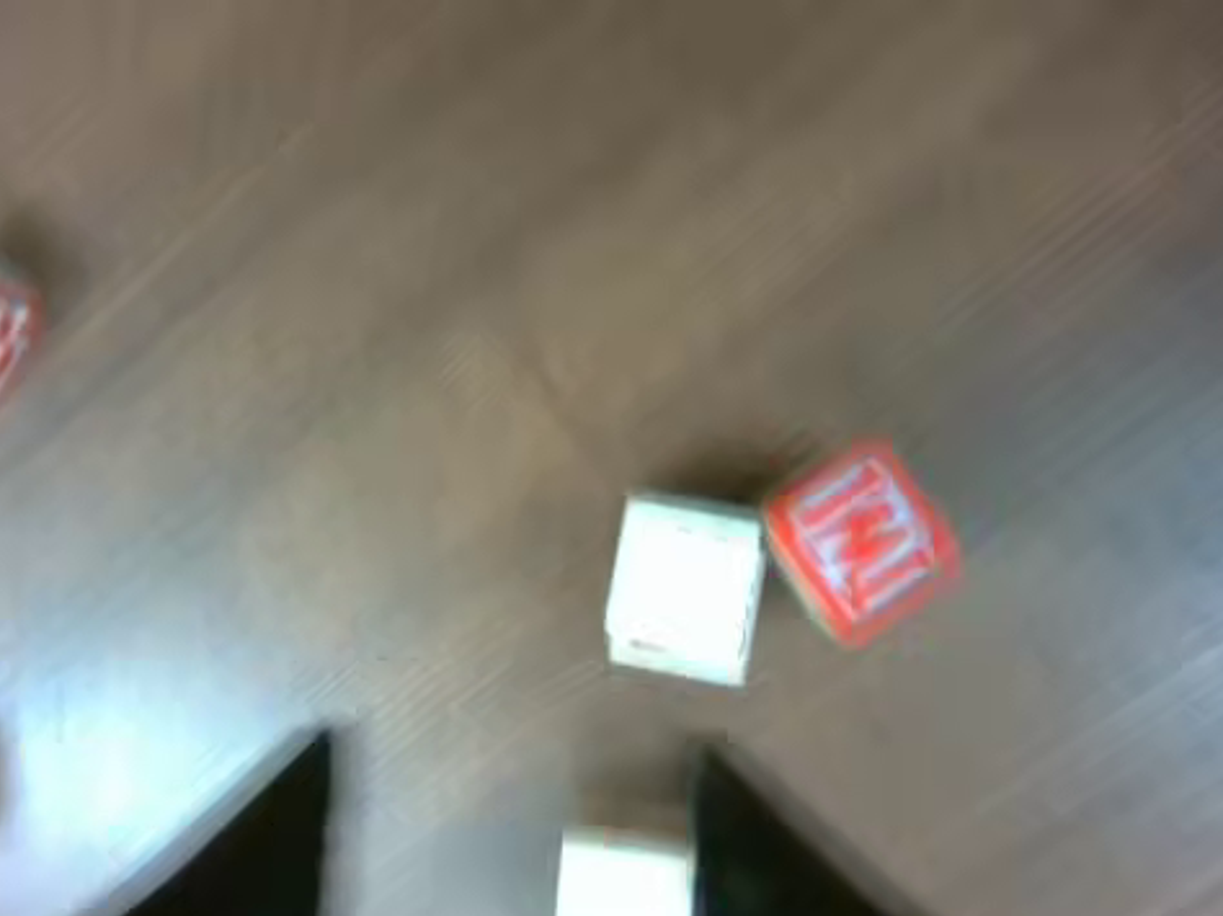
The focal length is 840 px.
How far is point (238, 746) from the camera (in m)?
0.228
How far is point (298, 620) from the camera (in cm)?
22.6
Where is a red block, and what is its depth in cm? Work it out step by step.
Pixel: (863, 540)
Endpoints: (796, 585), (924, 499)
Span in pixels = sqrt((924 - 796)**2 + (585 - 499)**2) = 154 px
Physical span ~ 3.2 cm
Distance from the camera = focal length * physical span / span in pixels = 840 * 3.2 / 154 = 17.5 cm
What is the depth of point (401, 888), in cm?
22.2
